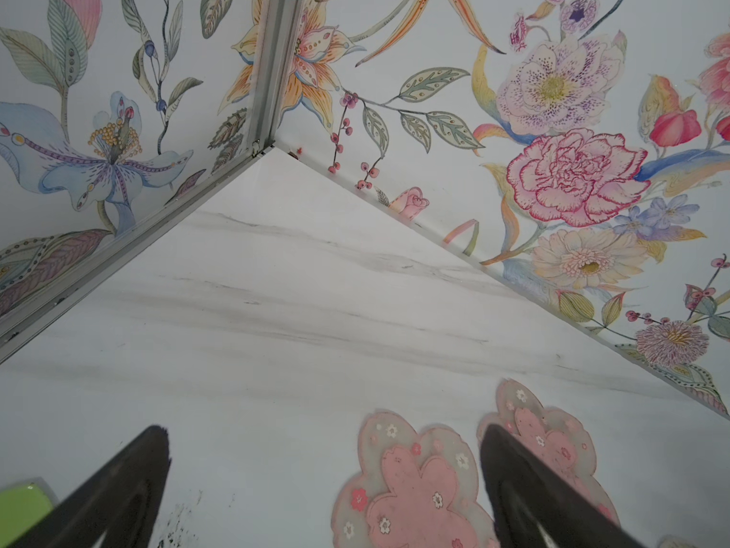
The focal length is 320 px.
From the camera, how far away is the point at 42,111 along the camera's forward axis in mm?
216

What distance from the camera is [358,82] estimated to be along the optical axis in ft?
1.536

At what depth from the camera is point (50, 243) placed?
277mm

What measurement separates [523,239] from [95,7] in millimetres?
574

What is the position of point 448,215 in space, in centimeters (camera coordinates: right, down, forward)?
(13.3, -9.1, 55.1)

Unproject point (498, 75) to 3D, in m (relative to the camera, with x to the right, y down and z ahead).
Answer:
(0.166, -0.236, 0.425)

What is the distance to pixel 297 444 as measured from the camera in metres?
0.274

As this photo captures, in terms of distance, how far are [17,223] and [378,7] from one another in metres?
0.453

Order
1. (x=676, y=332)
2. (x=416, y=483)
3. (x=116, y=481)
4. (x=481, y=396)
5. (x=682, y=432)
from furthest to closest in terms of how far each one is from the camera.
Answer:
(x=676, y=332) → (x=682, y=432) → (x=481, y=396) → (x=416, y=483) → (x=116, y=481)

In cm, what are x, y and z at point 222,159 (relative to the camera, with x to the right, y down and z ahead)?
(-23.1, -17.1, 48.8)

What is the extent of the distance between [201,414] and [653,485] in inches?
19.71

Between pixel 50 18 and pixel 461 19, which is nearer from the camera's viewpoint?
pixel 50 18

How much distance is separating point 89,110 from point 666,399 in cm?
78.9

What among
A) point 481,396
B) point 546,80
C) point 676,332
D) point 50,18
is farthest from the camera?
point 676,332

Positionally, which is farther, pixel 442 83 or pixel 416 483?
pixel 442 83

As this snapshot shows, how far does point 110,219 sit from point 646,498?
66.3 cm

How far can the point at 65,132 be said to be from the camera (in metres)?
0.241

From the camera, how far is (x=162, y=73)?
0.303m

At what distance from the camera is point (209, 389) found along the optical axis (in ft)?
0.872

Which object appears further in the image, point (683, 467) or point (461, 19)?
point (683, 467)

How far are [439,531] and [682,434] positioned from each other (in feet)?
1.376

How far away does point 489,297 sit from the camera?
1.654 feet

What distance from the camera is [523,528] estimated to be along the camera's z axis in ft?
0.287
